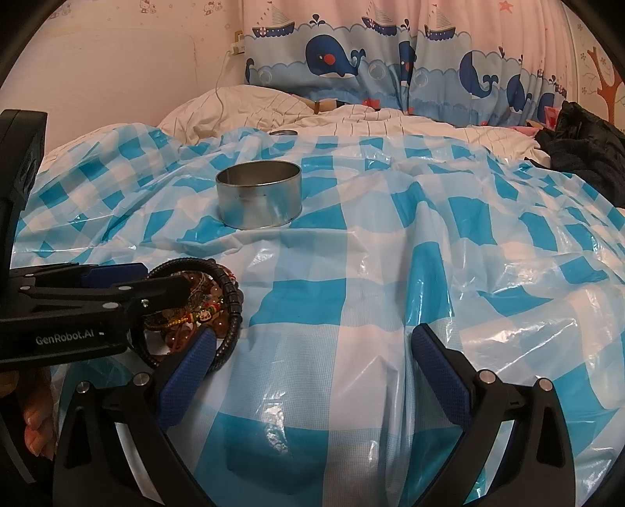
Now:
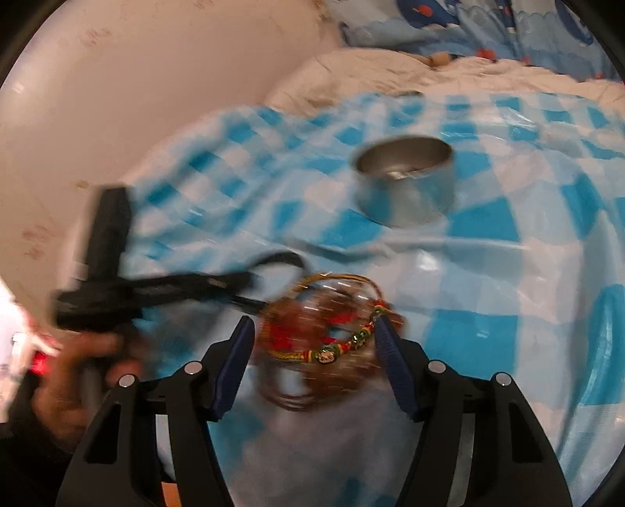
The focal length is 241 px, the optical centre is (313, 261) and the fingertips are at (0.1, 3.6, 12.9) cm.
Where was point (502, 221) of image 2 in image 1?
[334, 218]
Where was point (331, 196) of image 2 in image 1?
[197, 209]
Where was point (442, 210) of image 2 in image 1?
[288, 219]
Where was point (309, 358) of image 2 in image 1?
[168, 325]
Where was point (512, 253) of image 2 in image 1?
[338, 238]
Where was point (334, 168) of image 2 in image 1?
[204, 188]
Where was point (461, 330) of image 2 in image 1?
[295, 294]
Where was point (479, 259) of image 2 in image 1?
[310, 243]
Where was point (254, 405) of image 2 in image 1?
[128, 359]
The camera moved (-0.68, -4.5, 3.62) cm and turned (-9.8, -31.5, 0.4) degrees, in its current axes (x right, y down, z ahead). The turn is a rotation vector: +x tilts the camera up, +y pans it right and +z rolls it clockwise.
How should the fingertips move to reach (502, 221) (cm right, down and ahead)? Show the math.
Same point in image 1: (334, 218)
Lens distortion: too large to triangulate
Depth: about 12.8 cm
Right of the camera: about 13.2 cm
Down from the camera: about -2.8 cm
Offset = (right, down, depth) - fingertips = (13.2, -2.8, 12.8) - (0.1, 3.6, 12.9) = (13.1, -6.4, -0.1) cm
If I closed now, would that point be between the fingertips? no
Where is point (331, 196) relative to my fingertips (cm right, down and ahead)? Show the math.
Same point in image 1: (197, 209)
Lens distortion: too large to triangulate
Depth: about 26.1 cm
Right of the camera: about 1.9 cm
Down from the camera: about -7.3 cm
Offset = (right, down, depth) - fingertips = (1.9, -7.3, 26.1) - (0.1, 3.6, 12.9) = (1.8, -10.9, 13.2) cm
If I closed now, would that point be between the fingertips? no
